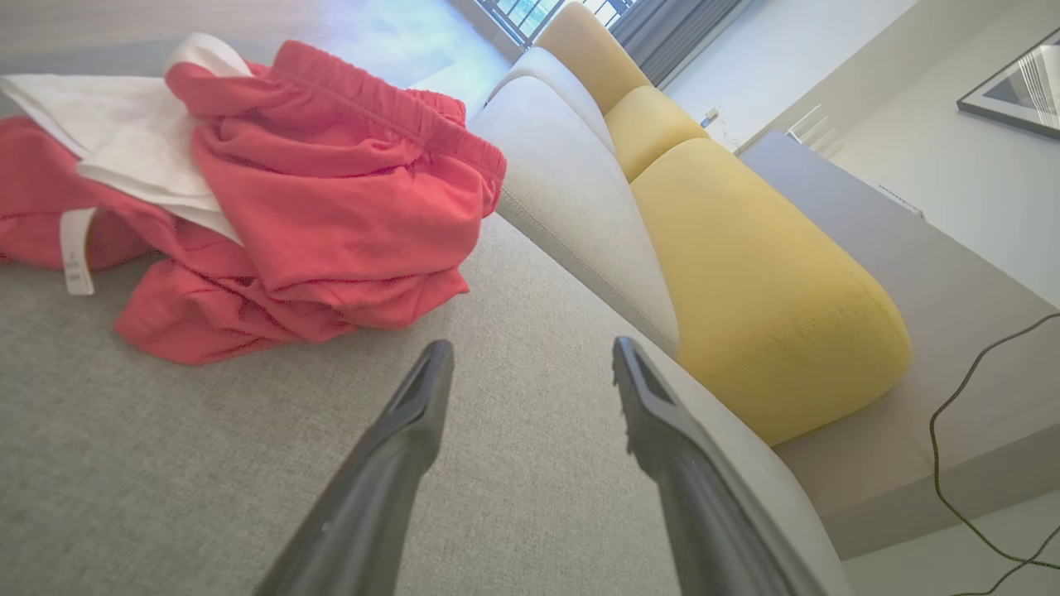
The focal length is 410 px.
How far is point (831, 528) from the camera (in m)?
0.802
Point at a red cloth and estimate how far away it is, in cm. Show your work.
Position in the image: (351, 175)
Opposite edges: (228, 77), (276, 344)
Size in pixels = sqrt((276 - 228)**2 + (344 - 77)**2) = 271 px
Physical size ~ 11.1 cm
Distance from the camera = focal length * physical size / size in pixels = 410 * 11.1 / 271 = 16.8 cm
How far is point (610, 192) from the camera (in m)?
1.038
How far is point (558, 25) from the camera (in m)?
2.502
